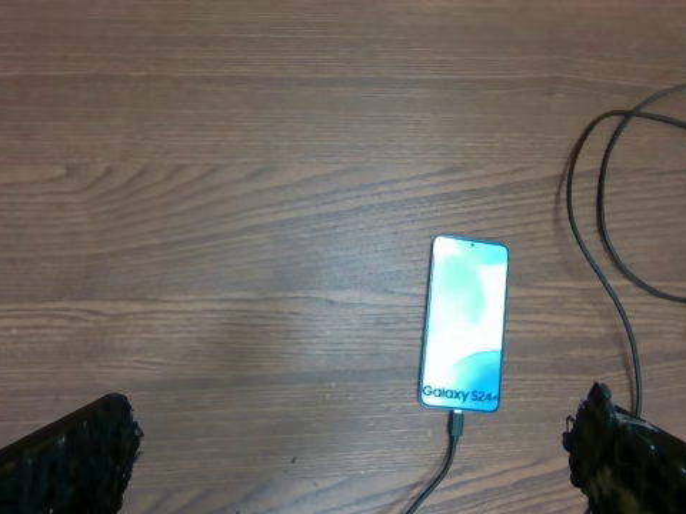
width of the phone at (468, 280)?
Answer:
7.5 centimetres
What's the z-distance of the phone at (468, 280) from the camera?
Answer:
44.0 centimetres
Length of the phone at (468, 280)?
Answer:
15.9 centimetres
